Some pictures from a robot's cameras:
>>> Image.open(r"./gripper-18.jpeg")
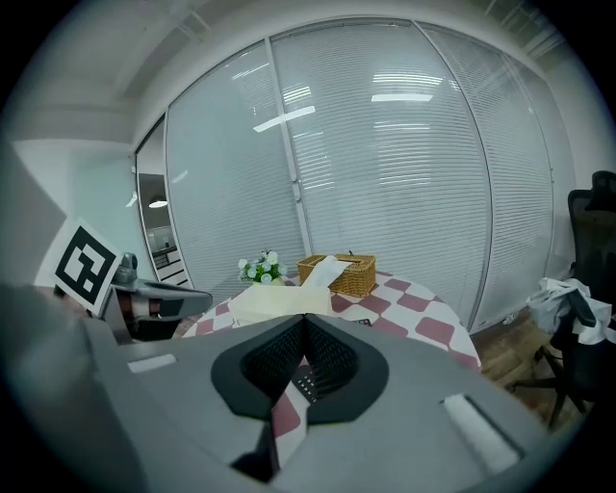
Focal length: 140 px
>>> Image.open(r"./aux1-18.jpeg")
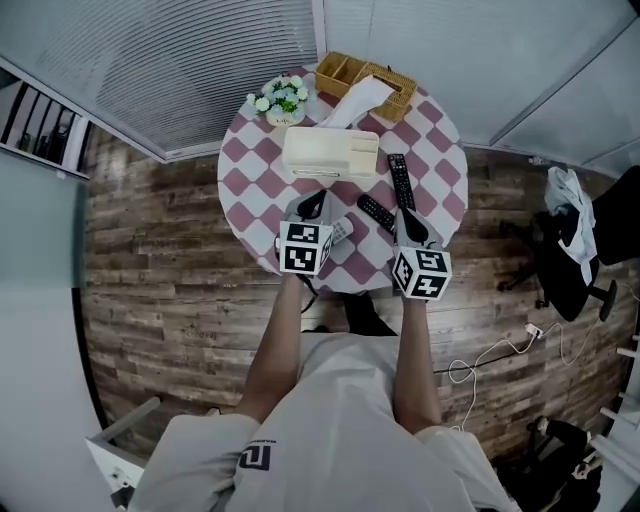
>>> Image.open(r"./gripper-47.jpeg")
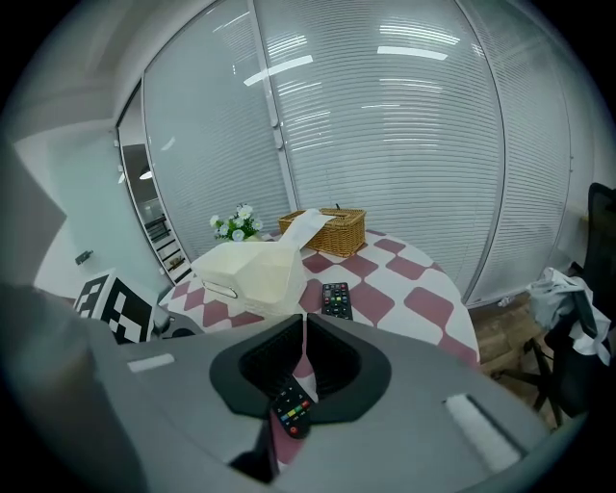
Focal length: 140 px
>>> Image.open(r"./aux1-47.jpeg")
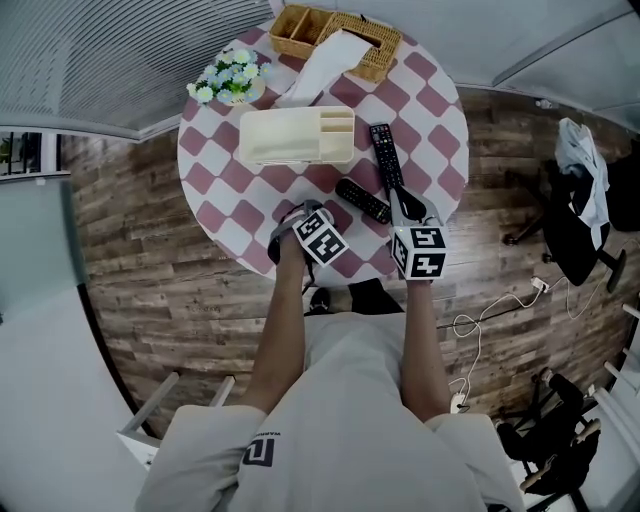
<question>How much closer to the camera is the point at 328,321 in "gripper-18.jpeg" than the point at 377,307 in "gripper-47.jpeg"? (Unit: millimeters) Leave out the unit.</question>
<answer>138</answer>
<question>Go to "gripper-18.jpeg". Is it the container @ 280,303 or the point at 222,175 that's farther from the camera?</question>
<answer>point at 222,175</answer>
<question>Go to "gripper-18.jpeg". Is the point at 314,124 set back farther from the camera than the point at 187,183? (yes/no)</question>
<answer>No.</answer>
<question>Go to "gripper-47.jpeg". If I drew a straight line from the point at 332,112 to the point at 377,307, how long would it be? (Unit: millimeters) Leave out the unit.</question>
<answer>661</answer>
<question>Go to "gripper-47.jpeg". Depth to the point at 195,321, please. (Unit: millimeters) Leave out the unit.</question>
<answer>262</answer>
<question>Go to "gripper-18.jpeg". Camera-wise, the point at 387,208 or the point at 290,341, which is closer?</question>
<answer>point at 290,341</answer>
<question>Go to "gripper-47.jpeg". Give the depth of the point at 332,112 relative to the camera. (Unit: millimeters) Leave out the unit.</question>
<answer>443</answer>
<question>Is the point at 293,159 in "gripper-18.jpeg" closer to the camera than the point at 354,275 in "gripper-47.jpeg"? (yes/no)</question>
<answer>No.</answer>
